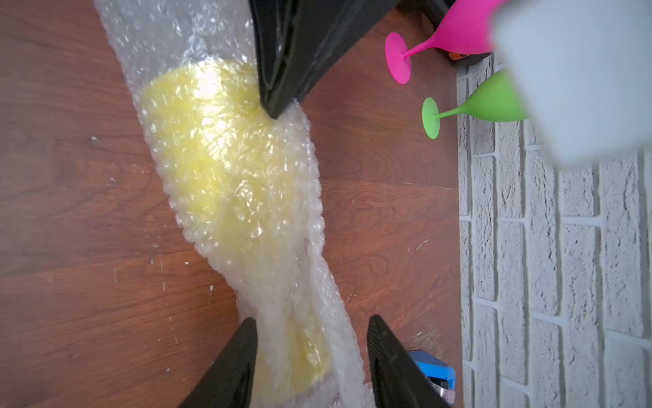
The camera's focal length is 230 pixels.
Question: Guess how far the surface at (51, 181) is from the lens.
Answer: 0.126 m

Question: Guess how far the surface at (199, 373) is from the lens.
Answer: 0.169 m

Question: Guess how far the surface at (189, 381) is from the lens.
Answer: 0.165 m

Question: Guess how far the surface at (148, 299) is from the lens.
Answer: 0.152 m

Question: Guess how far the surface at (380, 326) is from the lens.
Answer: 0.082 m

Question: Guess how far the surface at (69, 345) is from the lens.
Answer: 0.129 m

